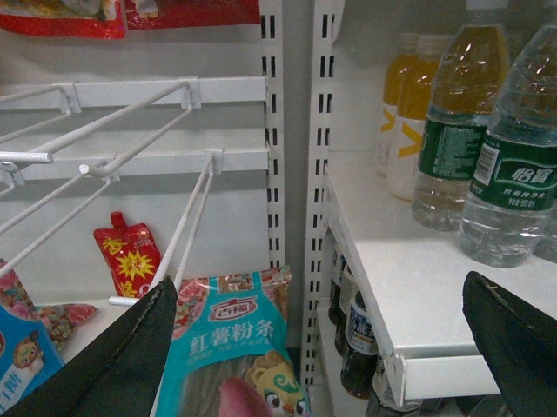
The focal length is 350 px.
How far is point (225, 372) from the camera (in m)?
0.45
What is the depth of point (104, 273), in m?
0.59
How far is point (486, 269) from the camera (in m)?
0.32
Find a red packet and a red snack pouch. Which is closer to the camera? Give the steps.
Red packet: pixel (144, 13), depth: about 38.2 cm
Red snack pouch: pixel (128, 248), depth: about 55.9 cm
Compare the depths: 38.2 < 55.9
Closer to the camera: red packet
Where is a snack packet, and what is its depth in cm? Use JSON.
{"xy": [229, 338], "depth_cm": 49.0}
